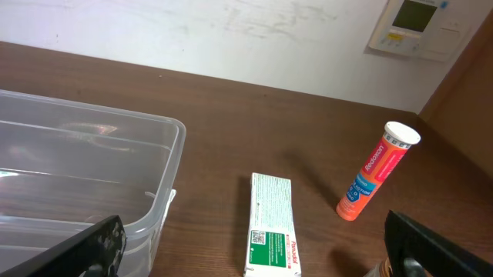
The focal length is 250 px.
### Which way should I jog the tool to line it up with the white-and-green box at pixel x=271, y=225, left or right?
right

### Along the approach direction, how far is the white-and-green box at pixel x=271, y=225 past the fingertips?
about 12.3 cm

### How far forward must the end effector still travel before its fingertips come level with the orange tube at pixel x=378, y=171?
about 16.3 cm

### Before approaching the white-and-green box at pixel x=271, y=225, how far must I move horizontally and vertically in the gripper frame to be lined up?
2.7 cm to the right, then 11.6 cm down

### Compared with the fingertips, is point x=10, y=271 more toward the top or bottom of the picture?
bottom

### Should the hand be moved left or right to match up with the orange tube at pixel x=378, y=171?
right

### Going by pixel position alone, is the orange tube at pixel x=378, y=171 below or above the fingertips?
above

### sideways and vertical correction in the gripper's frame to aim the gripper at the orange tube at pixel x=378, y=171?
14.7 cm to the right, then 7.6 cm down

